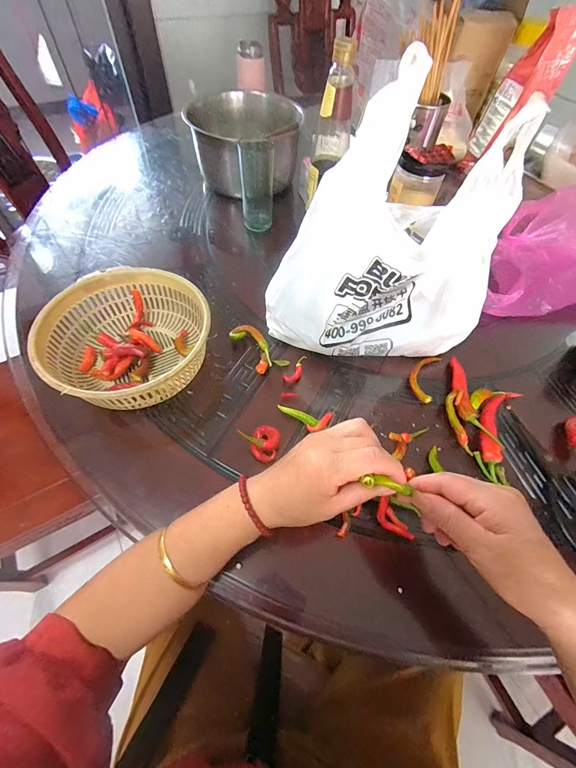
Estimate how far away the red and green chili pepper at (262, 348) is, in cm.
44.5
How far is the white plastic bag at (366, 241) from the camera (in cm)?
36.8
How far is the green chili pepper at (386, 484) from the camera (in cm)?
24.0
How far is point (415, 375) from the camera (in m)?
0.425
